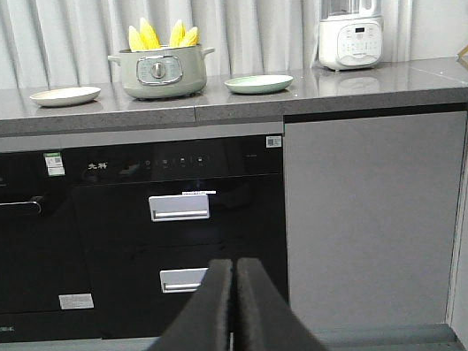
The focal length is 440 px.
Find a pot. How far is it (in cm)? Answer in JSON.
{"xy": [165, 72], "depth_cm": 115.8}
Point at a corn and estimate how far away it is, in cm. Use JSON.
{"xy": [191, 38], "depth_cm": 127.7}
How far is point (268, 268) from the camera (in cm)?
128.2
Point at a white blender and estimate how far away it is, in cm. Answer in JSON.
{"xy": [352, 19], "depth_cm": 143.5}
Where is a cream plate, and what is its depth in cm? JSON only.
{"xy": [71, 100], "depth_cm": 122.1}
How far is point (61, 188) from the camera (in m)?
1.20
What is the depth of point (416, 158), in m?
1.15
